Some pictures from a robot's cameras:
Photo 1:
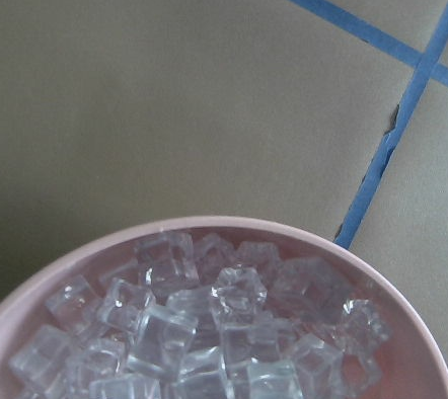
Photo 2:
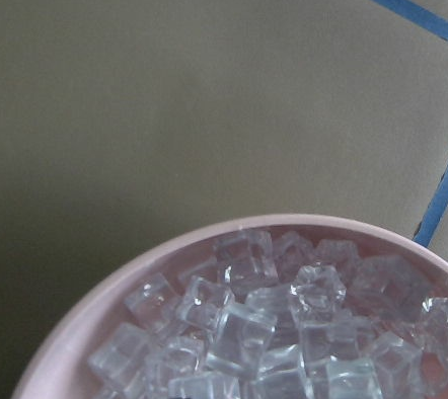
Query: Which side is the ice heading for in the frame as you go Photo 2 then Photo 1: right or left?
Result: left
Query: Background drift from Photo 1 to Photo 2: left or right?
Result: right
